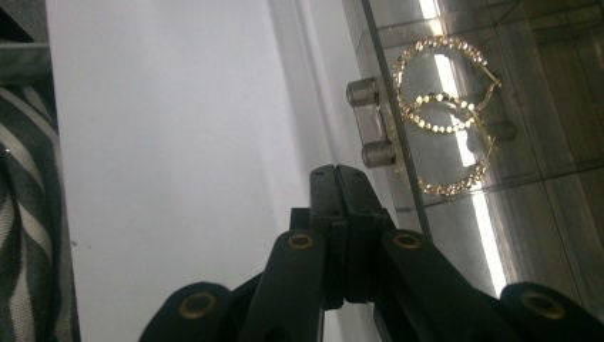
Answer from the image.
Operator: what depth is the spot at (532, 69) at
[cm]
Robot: 13.8 centimetres
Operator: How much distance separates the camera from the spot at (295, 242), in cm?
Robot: 6.9 centimetres
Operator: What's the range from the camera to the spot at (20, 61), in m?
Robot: 0.219 metres
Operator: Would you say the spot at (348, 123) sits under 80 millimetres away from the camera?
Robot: No
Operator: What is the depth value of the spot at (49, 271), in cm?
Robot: 18.2 centimetres
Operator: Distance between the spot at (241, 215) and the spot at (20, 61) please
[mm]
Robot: 206 millimetres
